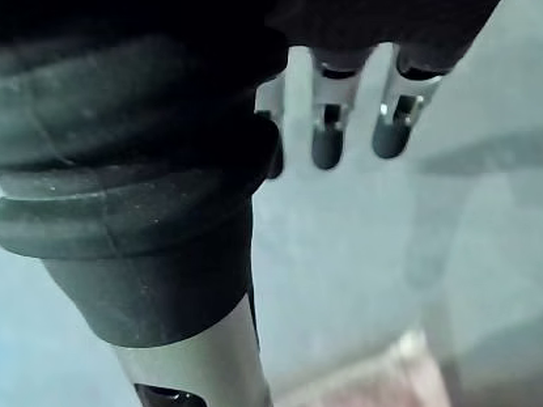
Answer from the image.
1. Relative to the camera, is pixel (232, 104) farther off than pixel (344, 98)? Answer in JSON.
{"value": false}
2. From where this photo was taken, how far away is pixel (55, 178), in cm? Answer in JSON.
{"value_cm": 5.1}
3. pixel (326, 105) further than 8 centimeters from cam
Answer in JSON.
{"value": true}
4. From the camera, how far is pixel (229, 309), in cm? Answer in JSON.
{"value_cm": 7.3}
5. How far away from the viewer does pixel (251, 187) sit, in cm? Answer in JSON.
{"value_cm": 6.3}
